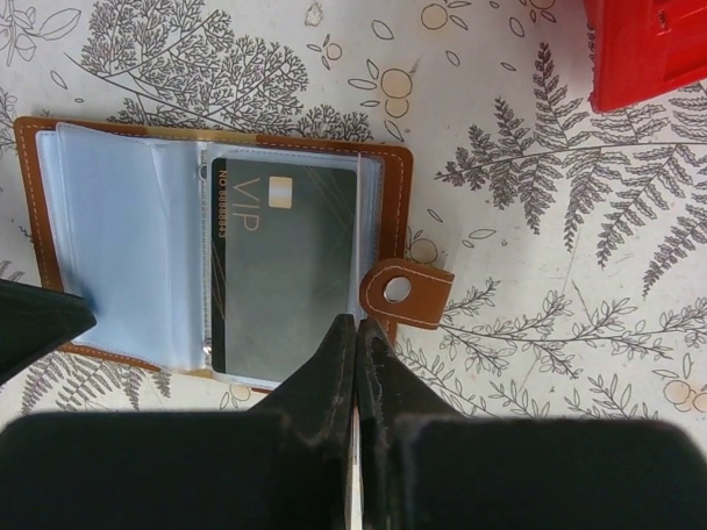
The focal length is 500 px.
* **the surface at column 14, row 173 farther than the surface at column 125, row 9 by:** 29mm
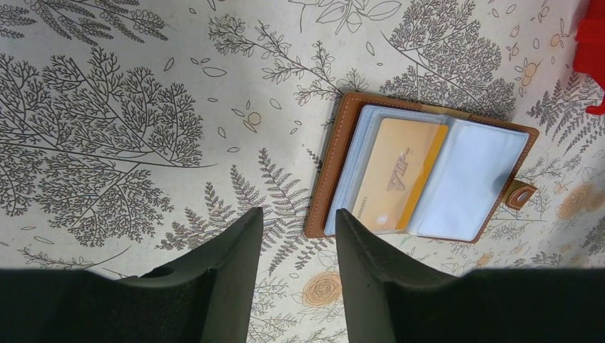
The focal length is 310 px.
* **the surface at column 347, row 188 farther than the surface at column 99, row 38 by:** 69mm
